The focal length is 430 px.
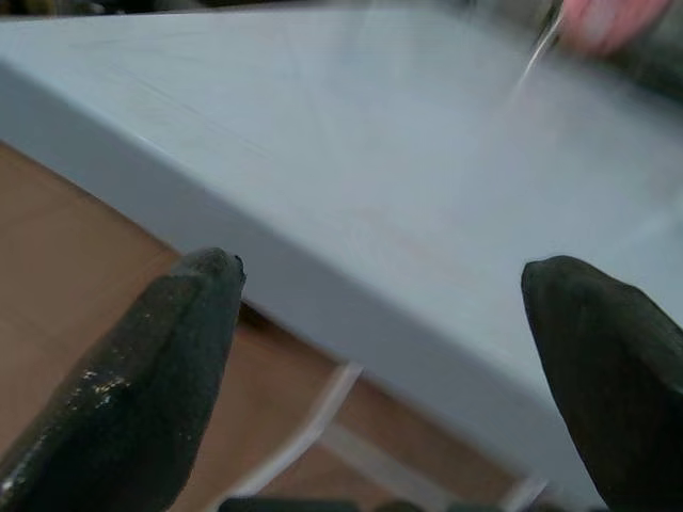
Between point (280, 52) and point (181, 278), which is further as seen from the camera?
point (280, 52)

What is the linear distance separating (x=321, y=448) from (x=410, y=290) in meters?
0.827

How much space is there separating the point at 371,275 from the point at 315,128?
0.094 metres

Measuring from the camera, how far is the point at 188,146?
0.166 metres

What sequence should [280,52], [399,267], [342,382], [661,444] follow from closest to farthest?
1. [661,444]
2. [399,267]
3. [280,52]
4. [342,382]

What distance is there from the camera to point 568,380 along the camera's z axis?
3.17 inches

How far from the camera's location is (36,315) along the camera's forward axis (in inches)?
35.84

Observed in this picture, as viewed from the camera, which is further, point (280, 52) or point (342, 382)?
point (342, 382)

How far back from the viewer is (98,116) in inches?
6.50

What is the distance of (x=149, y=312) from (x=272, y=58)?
228 millimetres

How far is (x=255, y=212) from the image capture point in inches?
6.02

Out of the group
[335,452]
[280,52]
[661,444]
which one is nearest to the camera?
[661,444]

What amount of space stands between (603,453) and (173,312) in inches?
2.90

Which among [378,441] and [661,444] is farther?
[378,441]

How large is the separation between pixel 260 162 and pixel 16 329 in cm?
96.1

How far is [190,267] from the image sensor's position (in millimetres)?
82

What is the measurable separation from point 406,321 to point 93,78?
0.160 meters

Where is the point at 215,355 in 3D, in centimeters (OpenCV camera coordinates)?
(-2.3, 2.0, 8.0)

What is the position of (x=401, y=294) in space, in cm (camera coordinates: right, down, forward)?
(2.1, 1.6, 14.4)

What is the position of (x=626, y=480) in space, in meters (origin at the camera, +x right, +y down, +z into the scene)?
(0.044, 0.035, 0.065)

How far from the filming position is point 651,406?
0.061 metres

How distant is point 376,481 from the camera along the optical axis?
0.849 m

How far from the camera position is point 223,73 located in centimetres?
22.1
